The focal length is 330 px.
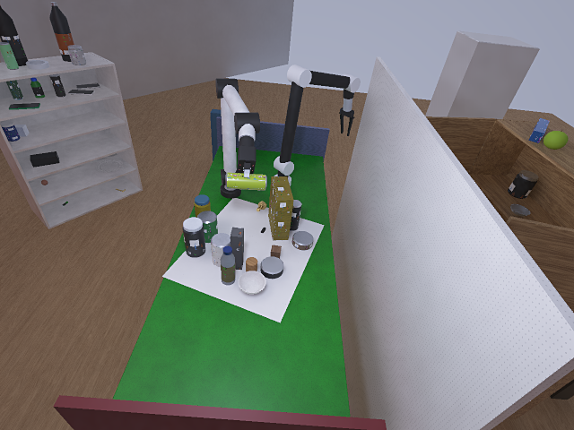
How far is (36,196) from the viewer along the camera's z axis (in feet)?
7.32

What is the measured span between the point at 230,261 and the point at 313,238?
1.263 feet

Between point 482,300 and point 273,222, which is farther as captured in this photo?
point 273,222

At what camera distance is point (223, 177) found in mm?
1451

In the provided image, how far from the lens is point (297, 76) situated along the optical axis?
1311 mm

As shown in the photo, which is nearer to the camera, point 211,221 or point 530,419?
point 211,221

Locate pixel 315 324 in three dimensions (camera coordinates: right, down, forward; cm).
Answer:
(9.1, 35.3, 104.6)

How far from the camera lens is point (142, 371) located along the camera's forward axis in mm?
884

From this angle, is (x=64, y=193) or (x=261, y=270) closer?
(x=261, y=270)

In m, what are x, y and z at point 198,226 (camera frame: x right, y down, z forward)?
(-0.309, 0.039, 1.140)

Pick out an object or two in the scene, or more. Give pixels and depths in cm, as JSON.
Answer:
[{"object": "can", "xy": [272, 267], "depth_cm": 117.0}, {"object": "box", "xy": [280, 208], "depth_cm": 122.4}]

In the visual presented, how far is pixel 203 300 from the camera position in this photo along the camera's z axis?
1076mm

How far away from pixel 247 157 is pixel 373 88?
878 millimetres

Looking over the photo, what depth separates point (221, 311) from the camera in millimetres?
1051

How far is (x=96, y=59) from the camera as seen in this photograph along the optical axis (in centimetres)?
213.7

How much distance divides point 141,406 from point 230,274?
0.52 meters

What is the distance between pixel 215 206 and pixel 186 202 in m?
1.32

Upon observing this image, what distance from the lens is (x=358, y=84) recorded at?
1.56m
